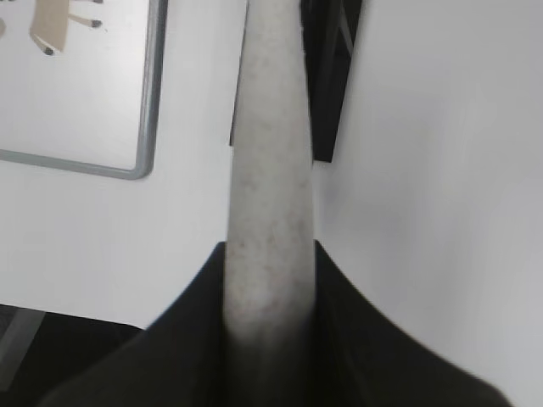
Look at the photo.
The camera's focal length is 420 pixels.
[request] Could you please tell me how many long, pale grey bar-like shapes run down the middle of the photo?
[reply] Just one
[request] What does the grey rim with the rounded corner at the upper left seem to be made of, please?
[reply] Metal or plastic
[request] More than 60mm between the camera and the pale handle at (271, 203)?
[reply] yes
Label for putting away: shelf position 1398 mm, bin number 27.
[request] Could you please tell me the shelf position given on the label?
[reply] The shelf position given on the label is 1398 mm.
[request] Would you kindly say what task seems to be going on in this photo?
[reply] The gripper seems to be holding or reaching for a long, pale grey object over a white surface.
